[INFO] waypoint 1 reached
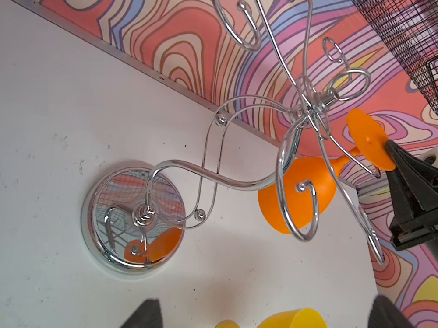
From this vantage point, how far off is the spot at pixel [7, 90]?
around 0.429 meters
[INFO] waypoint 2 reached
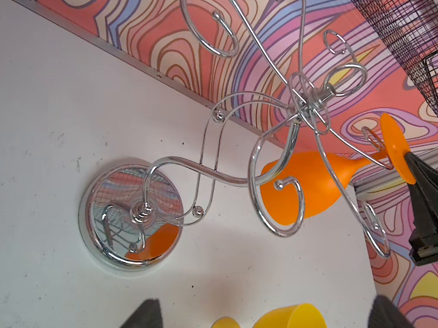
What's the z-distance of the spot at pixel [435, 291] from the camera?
around 0.724 meters
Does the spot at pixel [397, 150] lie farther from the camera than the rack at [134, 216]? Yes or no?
no
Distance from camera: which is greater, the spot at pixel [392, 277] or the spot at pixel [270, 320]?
the spot at pixel [392, 277]
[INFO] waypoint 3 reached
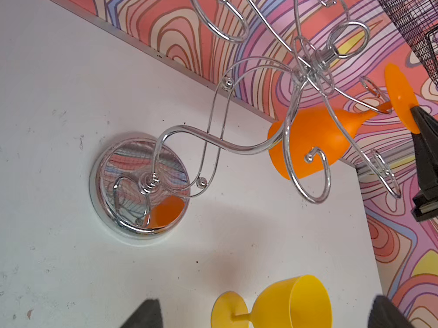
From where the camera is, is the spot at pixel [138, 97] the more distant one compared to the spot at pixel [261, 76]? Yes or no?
no
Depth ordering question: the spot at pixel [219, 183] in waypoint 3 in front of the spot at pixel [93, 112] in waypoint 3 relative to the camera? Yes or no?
no
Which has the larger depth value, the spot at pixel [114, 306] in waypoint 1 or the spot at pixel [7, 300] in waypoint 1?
the spot at pixel [114, 306] in waypoint 1
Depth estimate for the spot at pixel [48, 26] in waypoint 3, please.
around 0.482 meters
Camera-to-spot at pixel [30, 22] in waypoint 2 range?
around 0.483 meters
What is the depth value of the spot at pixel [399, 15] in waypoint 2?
around 0.480 meters
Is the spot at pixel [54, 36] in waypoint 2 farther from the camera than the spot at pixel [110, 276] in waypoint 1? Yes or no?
yes
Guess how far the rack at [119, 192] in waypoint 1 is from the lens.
around 0.452 meters
